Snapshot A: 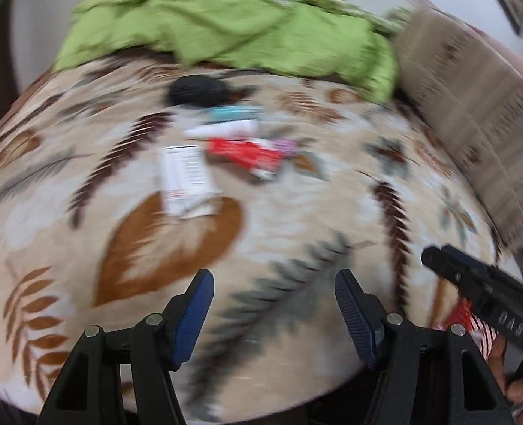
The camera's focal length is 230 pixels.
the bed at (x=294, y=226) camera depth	25 centimetres.
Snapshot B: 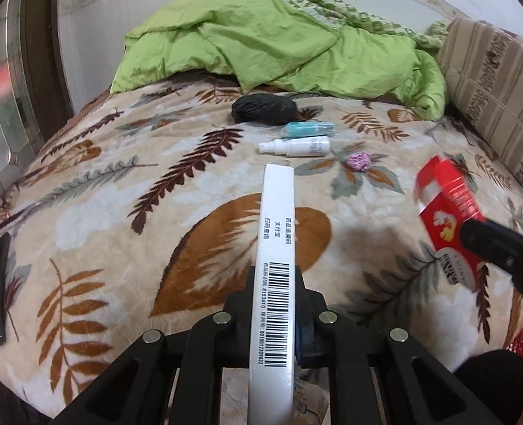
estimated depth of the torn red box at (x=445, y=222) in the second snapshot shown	11 centimetres.
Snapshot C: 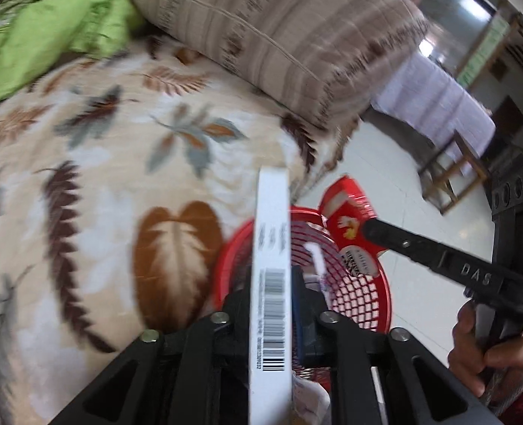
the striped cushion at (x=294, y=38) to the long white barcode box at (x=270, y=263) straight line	39 centimetres.
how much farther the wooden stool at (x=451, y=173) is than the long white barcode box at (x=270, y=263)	103 centimetres.
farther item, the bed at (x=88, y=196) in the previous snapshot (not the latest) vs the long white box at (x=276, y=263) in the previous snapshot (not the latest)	The bed.
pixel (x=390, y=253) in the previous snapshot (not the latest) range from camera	19 centimetres.
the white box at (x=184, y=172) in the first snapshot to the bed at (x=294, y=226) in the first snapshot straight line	14 centimetres.
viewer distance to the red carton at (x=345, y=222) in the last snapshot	18 centimetres.
